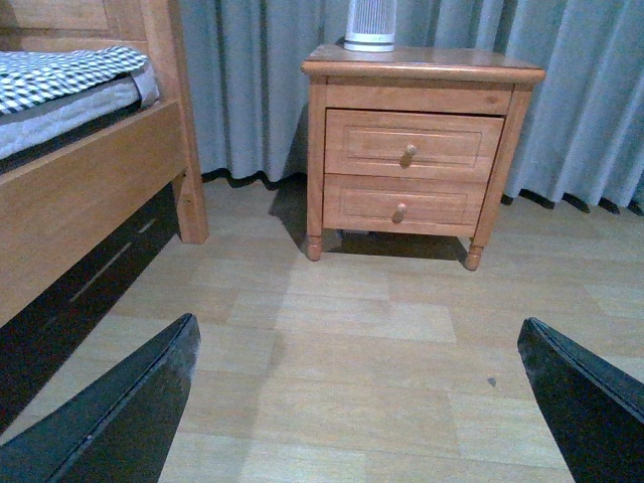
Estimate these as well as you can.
Q: Distance of the floor at column 332, row 302 from the lens?
A: Roughly 36.0 in.
Q: Does the spot at pixel column 169, row 45 fall at a range of less than 20 in from the camera?
A: No.
Q: Depth reading at the spot at pixel column 510, row 299?
A: Roughly 36.4 in.
